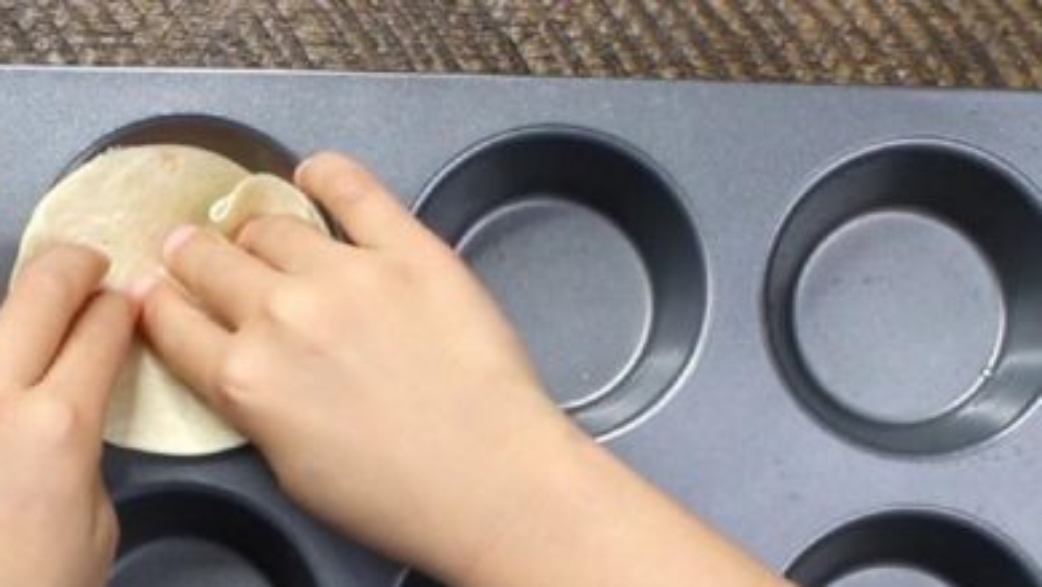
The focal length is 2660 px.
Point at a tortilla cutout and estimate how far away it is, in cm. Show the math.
Position in the image: (135, 250)
Edge pixels: (156, 146), (159, 451)
Size in pixels = √((159 - 156)² + (451 - 146)²) = 305 px
True size ≈ 6.6 cm
Depth = focal length × true size / size in pixels = 2660 × 6.6 / 305 = 57.6 cm
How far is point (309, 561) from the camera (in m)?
0.58
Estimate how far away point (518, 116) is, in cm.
58.1
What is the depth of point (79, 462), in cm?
54.7
